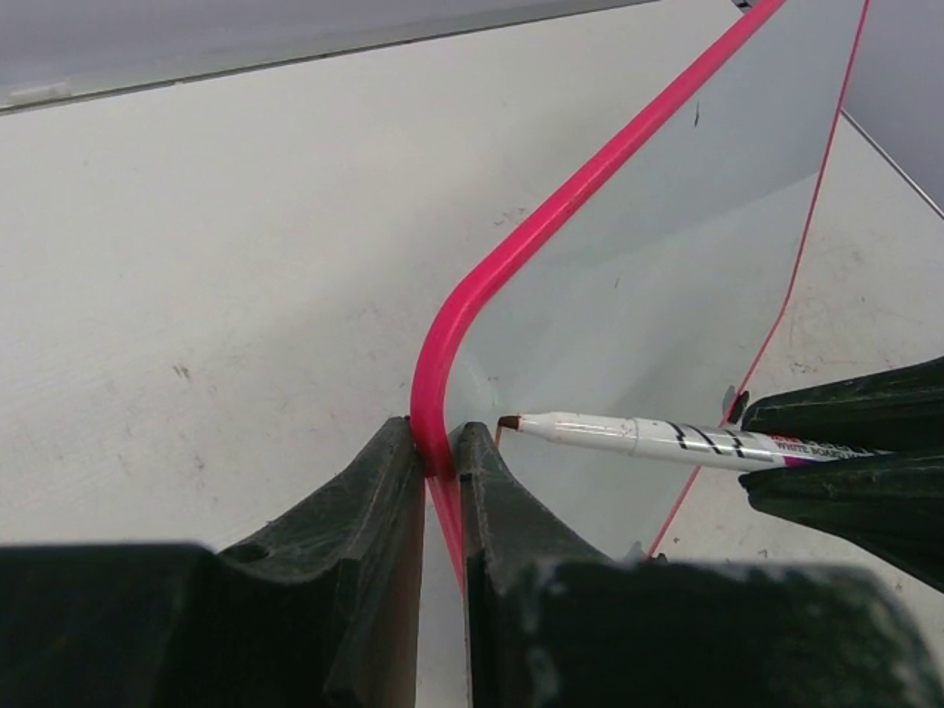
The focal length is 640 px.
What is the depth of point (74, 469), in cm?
34.4
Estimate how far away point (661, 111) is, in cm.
17.7
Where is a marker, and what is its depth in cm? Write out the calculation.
Position in the image: (723, 449)
Edges: (501, 418), (819, 461)
Size in the image = √((819 - 501)² + (461 - 418)²) = 321 px
Actual size ≈ 7.9 cm
Distance from the camera = focal length · actual size / size in the image = 640 · 7.9 / 321 = 15.8 cm
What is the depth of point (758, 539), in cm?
45.1
